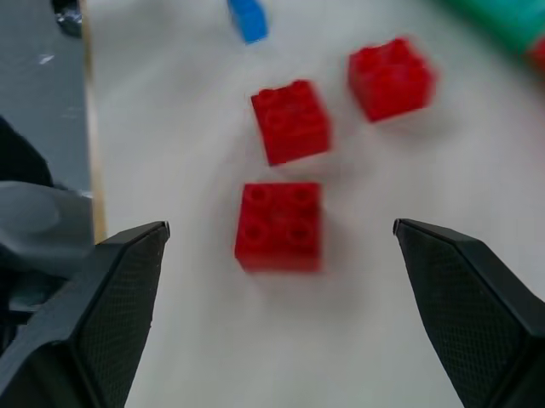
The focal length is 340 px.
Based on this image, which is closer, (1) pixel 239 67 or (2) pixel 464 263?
(2) pixel 464 263

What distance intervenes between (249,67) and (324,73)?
5.0 cm

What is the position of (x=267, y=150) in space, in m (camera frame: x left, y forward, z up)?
(0.000, 0.162, 0.026)

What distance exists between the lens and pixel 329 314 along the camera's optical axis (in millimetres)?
134

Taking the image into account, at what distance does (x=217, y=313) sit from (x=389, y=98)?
12.9 centimetres

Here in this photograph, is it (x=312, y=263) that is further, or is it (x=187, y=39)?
(x=187, y=39)

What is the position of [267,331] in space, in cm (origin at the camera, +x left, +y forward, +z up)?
(0.0, 13.5, -5.2)

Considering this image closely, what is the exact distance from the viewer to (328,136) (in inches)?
6.31

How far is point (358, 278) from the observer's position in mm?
139

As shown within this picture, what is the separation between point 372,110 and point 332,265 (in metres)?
0.08

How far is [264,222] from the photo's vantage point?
133 millimetres

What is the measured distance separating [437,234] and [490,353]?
1.14 inches

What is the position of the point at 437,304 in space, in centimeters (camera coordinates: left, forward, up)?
(-4.1, 8.0, -2.4)

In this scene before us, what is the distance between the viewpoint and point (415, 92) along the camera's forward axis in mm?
163

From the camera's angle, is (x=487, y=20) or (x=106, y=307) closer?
(x=106, y=307)

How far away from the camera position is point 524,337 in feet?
0.18

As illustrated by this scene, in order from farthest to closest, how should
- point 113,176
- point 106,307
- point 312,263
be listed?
point 113,176 → point 312,263 → point 106,307

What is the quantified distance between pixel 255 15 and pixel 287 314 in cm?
17.5

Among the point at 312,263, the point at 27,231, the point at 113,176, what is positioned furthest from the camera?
the point at 27,231

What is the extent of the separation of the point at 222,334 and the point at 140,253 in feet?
0.23

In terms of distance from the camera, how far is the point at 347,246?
147mm

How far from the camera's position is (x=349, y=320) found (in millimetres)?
131

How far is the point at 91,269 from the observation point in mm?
67
